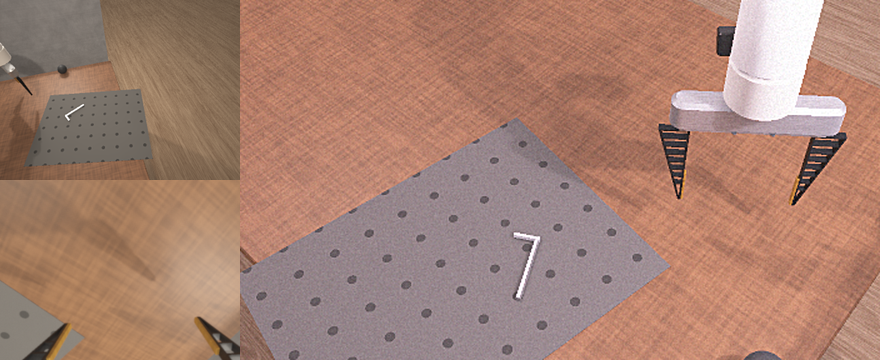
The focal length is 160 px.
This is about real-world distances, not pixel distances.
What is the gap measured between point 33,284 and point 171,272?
0.15 meters

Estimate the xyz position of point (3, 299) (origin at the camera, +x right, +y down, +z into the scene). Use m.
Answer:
(-0.127, 0.032, 0.194)

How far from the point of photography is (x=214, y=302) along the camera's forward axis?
181mm

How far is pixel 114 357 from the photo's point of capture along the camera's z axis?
8.58 inches

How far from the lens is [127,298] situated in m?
0.19

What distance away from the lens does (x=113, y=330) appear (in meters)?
0.20

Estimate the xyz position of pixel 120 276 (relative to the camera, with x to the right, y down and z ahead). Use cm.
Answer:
(0.2, 0.7, 17.7)

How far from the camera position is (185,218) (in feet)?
0.50

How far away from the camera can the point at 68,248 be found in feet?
0.56

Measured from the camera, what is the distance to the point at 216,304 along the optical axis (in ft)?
0.60

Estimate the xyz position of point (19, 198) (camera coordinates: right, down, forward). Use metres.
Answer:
(-0.087, -0.064, 0.157)

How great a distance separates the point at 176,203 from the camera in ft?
0.48

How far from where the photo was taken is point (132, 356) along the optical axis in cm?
21.6
